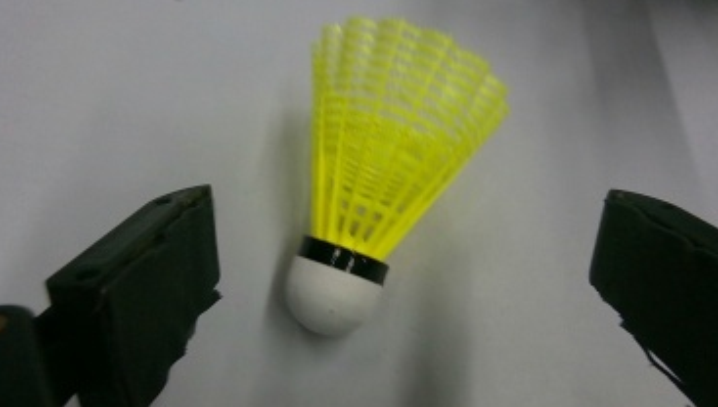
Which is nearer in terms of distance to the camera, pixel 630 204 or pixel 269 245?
pixel 630 204

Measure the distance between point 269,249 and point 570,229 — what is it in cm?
10.9

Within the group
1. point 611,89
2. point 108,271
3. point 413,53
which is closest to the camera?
point 108,271

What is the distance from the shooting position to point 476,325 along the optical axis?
0.14 metres

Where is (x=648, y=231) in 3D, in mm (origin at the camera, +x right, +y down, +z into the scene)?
(52, 5, 75)

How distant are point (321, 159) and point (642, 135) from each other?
0.15m

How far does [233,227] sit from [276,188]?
0.065 ft

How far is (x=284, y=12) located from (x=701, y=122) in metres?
0.20

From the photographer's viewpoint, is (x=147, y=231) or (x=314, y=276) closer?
(x=147, y=231)

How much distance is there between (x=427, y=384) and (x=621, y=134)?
13.7cm

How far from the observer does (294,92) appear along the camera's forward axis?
0.549 feet

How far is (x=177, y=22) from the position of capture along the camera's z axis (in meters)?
0.18

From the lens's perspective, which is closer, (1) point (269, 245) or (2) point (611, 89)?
(1) point (269, 245)

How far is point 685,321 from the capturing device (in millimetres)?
68

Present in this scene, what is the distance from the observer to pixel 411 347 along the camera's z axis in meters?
0.13

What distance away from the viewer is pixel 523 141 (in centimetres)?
17.1

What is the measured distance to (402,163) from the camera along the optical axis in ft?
0.37

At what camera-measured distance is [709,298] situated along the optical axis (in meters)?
0.06

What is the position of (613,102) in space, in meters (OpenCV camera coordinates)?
(0.116, -0.046, 0.189)

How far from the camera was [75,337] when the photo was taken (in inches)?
2.42

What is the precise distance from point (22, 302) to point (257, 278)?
6.4cm

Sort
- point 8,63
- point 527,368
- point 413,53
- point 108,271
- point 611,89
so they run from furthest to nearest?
1. point 611,89
2. point 8,63
3. point 527,368
4. point 413,53
5. point 108,271

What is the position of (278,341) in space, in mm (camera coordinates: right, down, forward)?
(-23, 40, 125)
